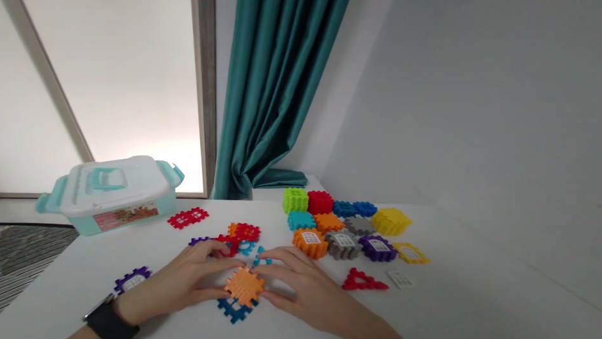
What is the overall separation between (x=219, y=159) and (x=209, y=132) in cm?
21.0

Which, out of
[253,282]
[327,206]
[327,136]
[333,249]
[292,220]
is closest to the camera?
[253,282]

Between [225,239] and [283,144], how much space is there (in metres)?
0.709

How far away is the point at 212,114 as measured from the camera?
0.904 meters

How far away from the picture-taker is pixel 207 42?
69.5cm

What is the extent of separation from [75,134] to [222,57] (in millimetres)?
984

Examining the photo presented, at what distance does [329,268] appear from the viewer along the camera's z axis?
1.399 ft

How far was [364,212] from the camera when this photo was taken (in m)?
0.609

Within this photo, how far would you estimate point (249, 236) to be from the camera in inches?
17.19

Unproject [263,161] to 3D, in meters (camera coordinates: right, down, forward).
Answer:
(-0.202, -0.057, 1.088)

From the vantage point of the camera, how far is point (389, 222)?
0.538 metres

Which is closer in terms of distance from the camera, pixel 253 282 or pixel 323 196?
pixel 253 282

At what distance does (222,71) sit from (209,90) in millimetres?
121

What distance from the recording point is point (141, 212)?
37.6 cm

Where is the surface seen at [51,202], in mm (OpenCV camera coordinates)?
(-440, 84, 252)

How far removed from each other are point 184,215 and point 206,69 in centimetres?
81.2

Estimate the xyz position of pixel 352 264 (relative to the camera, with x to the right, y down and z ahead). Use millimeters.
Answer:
(89, 239, 449)

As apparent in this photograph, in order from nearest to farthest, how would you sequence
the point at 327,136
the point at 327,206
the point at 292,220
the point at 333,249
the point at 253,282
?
the point at 253,282
the point at 333,249
the point at 292,220
the point at 327,206
the point at 327,136

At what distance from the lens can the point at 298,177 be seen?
116.4cm

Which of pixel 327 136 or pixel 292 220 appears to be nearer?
pixel 292 220

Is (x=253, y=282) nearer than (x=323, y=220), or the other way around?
(x=253, y=282)

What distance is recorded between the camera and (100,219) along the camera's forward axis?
0.317 meters

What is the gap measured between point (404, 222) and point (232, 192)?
90.8 centimetres
